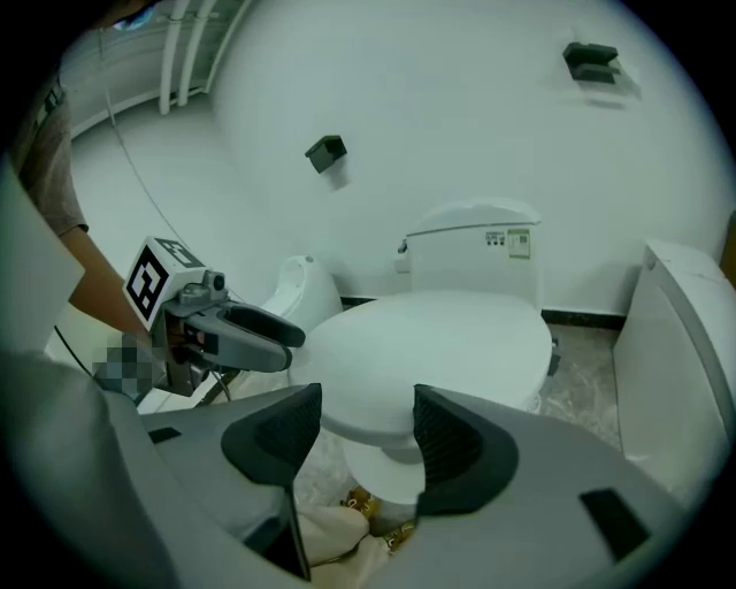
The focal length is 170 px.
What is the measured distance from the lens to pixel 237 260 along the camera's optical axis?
1.34 metres

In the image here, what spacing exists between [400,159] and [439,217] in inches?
16.50

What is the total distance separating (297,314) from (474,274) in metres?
0.89

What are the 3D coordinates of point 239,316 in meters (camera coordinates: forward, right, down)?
(0.188, -0.159, 0.025)

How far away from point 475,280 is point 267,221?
178.8 cm

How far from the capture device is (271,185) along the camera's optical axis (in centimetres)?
113.9

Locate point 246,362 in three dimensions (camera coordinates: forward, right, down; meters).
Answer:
(0.124, -0.101, 0.056)

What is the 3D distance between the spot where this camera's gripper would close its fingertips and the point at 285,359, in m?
0.07

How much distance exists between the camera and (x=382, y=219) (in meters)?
0.86

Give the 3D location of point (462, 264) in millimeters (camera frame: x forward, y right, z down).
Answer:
(440, 264, -90)

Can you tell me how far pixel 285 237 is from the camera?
4.853 ft

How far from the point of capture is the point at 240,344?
0.12 meters

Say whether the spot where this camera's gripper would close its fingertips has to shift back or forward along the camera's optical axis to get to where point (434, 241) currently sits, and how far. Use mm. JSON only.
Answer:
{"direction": "forward", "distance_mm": 359}

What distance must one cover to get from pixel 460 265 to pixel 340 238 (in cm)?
84.6

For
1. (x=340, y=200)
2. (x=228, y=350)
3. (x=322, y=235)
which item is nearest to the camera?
(x=228, y=350)

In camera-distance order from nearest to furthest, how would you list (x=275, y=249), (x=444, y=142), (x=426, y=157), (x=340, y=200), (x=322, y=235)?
(x=444, y=142)
(x=426, y=157)
(x=340, y=200)
(x=322, y=235)
(x=275, y=249)

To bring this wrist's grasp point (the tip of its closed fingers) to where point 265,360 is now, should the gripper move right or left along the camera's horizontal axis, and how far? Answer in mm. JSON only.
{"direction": "left", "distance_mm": 81}

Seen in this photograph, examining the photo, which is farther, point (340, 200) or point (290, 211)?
point (290, 211)

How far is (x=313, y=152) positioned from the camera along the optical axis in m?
0.69

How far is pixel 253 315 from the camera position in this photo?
0.656 feet

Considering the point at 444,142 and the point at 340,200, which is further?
the point at 340,200

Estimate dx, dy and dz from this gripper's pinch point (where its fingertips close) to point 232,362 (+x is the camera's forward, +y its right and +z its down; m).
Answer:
(0.012, -0.105, 0.002)

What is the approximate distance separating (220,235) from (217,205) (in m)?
0.28

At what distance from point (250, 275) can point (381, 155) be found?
146.4cm

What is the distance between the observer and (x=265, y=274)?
1.54m

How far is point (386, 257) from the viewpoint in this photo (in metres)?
1.00

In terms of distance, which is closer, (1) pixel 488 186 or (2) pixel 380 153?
(1) pixel 488 186
